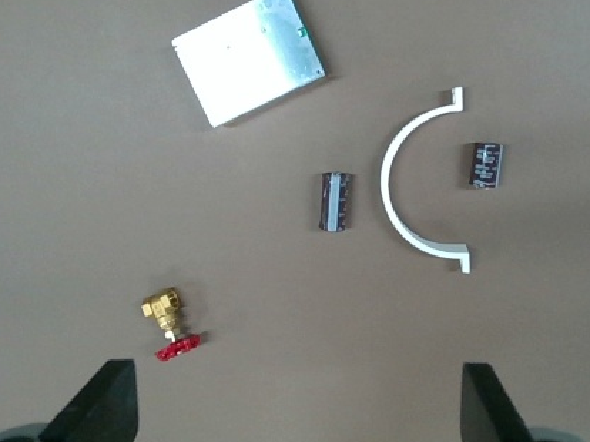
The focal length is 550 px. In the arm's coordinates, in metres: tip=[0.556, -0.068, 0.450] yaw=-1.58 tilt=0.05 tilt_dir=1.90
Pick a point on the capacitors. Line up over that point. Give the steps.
Capacitors: at (335, 201)
Where the gripper would land: (342, 200)
Error right in the image ~ -0.008 m
Error up in the image ~ -0.001 m
Image right, in the arm's axes = (cos(yaw), sin(yaw)) = (cos(-1.58), sin(-1.58)) = (-0.009, -1.000)
Image up, in the arm's axes = (-sin(yaw), cos(yaw)) = (1.000, -0.009)
Move = error right * image right + error up * image up = -0.008 * (-0.009, -1.000) + (-0.001) * (1.000, -0.009) = (-0.001, 0.008) m
Goal = tip + move = (0.556, -0.068) + (-0.001, 0.008) = (0.555, -0.060) m
Length of the move = sqrt((-0.001)**2 + 0.008**2) = 0.008 m
Lined up to begin with (within 0.02 m)? 0.008 < 0.02, so yes
